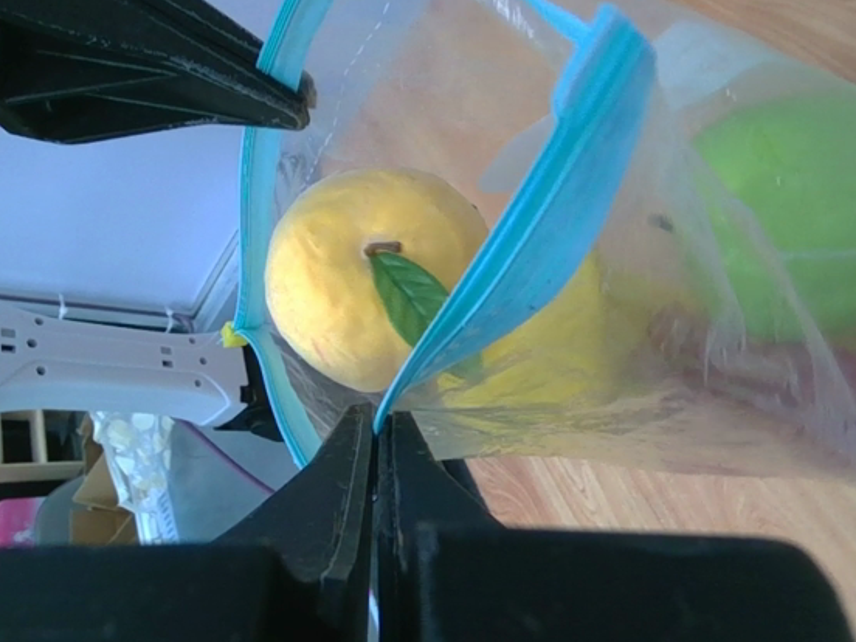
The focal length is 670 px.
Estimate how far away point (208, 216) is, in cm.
81.9
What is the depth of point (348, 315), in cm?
20.0
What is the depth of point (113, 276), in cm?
83.8
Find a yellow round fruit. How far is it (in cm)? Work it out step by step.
Position in the image: (371, 207)
Endpoints: (299, 354), (421, 172)
Apparent size = √((421 − 299)² + (354 − 172)²) = 219 px
True size ≈ 6.9 cm
Distance from the camera = focal length × true size ÷ apparent size = 670 × 6.9 ÷ 219 = 21.1 cm
